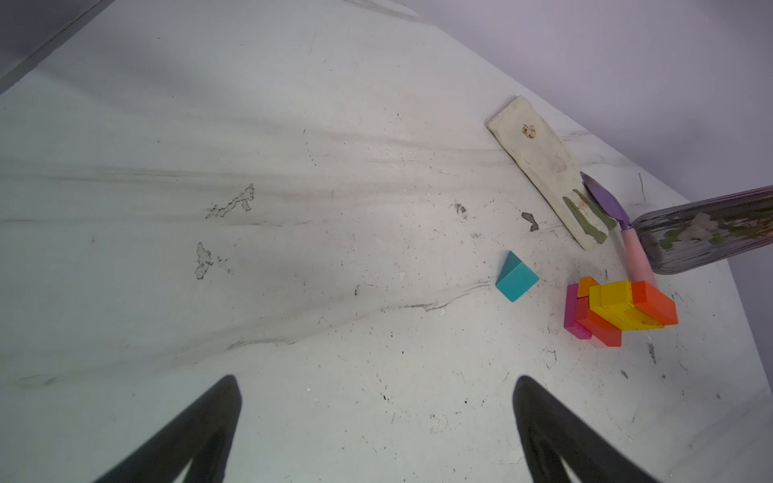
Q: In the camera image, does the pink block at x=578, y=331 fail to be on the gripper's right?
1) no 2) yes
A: 1
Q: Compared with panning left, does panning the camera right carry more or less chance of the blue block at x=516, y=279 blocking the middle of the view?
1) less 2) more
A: 2
